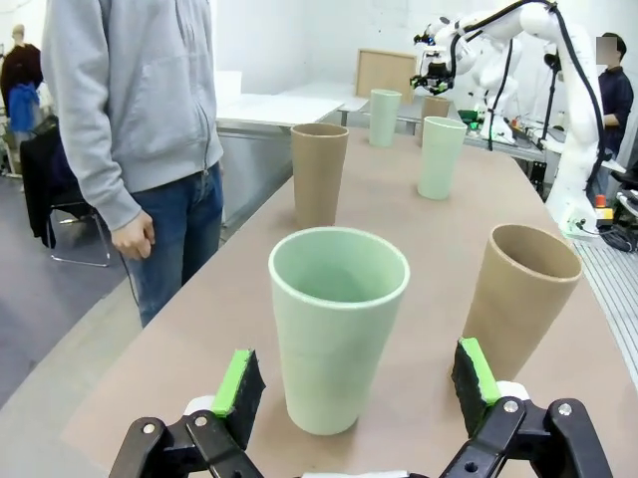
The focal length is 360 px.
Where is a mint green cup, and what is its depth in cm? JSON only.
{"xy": [340, 279], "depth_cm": 27.6}
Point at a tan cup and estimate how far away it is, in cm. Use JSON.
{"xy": [530, 273], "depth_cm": 22.8}
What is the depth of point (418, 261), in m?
0.525
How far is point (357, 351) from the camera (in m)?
0.213
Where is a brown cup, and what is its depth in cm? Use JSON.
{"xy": [435, 105], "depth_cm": 97.6}
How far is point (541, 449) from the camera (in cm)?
7.5
